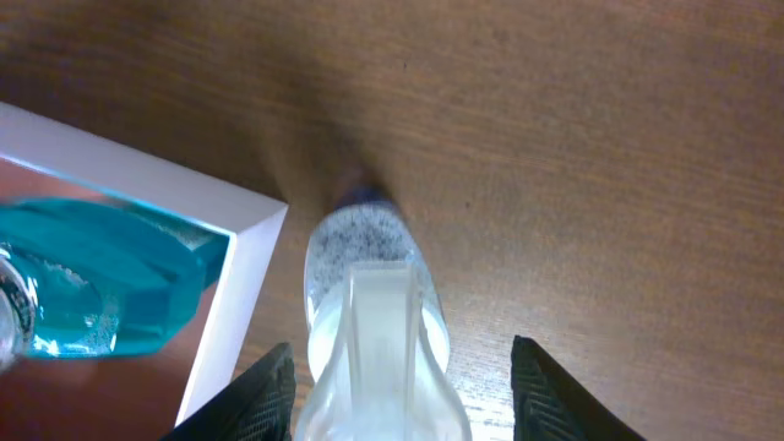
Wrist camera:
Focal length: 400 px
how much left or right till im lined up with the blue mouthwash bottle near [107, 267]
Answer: left by 74 millimeters
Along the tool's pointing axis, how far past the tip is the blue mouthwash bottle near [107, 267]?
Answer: 17 millimeters
